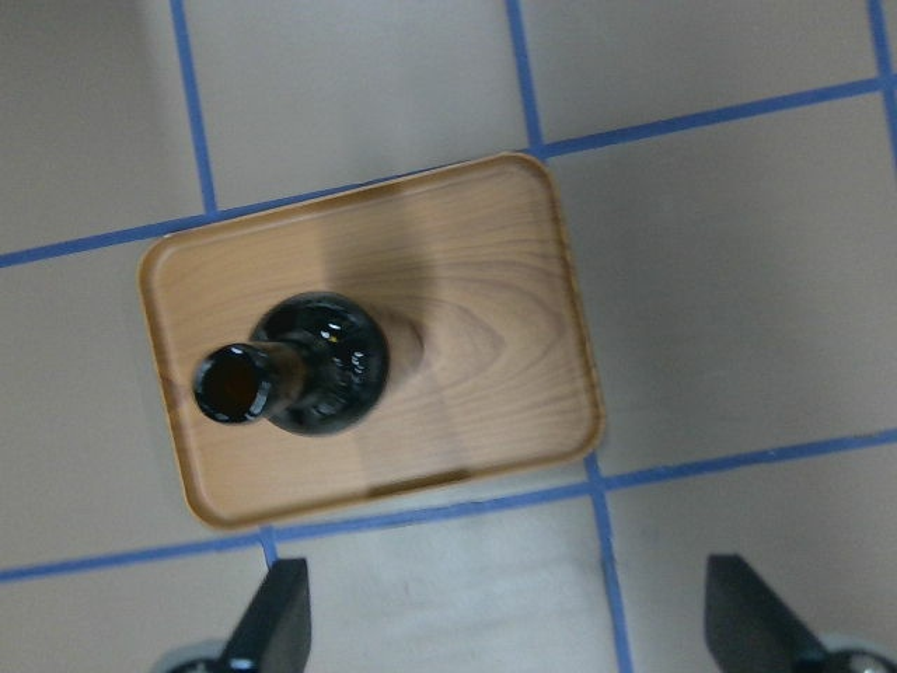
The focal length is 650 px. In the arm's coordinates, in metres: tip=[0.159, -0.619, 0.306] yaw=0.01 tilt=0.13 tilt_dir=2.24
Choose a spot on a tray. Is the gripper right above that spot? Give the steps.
Tray: at (456, 248)
Where the gripper would land: (503, 415)
Offset right in the image ≈ -0.033 m
Offset up in the image ≈ 0.120 m
Image right, in the arm's axes = (cos(yaw), sin(yaw)) = (cos(0.01), sin(0.01)) = (1.000, 0.010)
Image up, in the arm's axes = (-sin(yaw), cos(yaw)) = (-0.010, 1.000)
Move = offset right × image right + offset up × image up = -0.033 × (1.000, 0.010) + 0.120 × (-0.010, 1.000) = (-0.034, 0.120) m
New position = tip + move = (0.159, -0.619) + (-0.034, 0.120) = (0.125, -0.499) m
Distance to move = √((-0.034)² + 0.120²) = 0.125 m
Lined up (within 0.02 m)? 0.125 ≥ 0.02, so no
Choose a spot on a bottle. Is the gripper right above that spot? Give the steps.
Bottle: at (310, 370)
Where the gripper would land: (503, 415)
Offset right in the image ≈ -0.080 m
Offset up in the image ≈ 0.044 m
Image right, in the arm's axes = (cos(yaw), sin(yaw)) = (cos(0.01), sin(0.01)) = (1.000, 0.010)
Image up, in the arm's axes = (-sin(yaw), cos(yaw)) = (-0.010, 1.000)
Move = offset right × image right + offset up × image up = -0.080 × (1.000, 0.010) + 0.044 × (-0.010, 1.000) = (-0.080, 0.043) m
New position = tip + move = (0.159, -0.619) + (-0.080, 0.043) = (0.079, -0.576) m
Distance to move = √((-0.080)² + 0.043²) = 0.091 m
Lined up (within 0.02 m)? 0.091 ≥ 0.02, so no
